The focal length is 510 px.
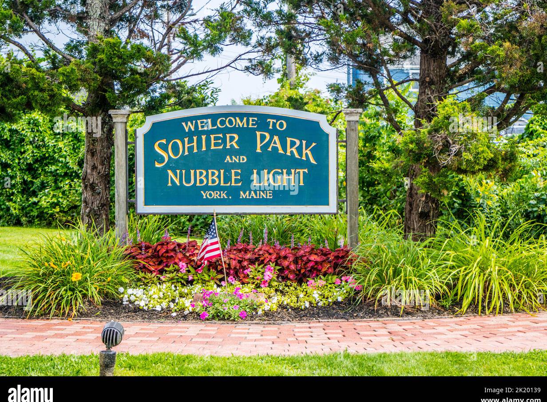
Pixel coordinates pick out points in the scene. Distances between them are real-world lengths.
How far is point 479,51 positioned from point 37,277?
18.7 ft

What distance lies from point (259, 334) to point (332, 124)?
185 inches

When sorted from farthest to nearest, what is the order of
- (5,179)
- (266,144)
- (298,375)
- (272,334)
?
(5,179), (266,144), (272,334), (298,375)

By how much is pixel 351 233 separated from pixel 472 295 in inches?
68.1

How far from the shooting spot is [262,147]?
671 centimetres

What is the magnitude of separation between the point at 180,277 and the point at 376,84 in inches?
152

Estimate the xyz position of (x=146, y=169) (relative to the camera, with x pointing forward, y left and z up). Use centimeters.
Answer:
(679, 171, 42)

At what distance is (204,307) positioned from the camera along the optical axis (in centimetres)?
535

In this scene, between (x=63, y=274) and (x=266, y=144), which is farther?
(x=266, y=144)

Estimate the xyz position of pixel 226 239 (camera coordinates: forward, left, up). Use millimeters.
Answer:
(7323, 685, -557)

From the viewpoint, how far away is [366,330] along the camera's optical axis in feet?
15.5

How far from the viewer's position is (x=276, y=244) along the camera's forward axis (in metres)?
6.47

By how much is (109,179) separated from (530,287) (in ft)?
19.0

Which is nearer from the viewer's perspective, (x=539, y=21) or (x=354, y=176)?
(x=539, y=21)

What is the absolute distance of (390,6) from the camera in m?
6.96

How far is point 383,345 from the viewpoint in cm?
420

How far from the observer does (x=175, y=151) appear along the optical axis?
6.78 metres

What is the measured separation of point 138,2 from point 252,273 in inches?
195

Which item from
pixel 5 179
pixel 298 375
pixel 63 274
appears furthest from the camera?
pixel 5 179

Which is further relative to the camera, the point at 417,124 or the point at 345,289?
the point at 417,124

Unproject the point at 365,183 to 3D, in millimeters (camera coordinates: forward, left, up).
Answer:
(8694, -1584, 309)

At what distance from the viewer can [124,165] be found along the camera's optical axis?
6854 mm

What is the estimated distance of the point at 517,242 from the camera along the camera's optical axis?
6.05 meters
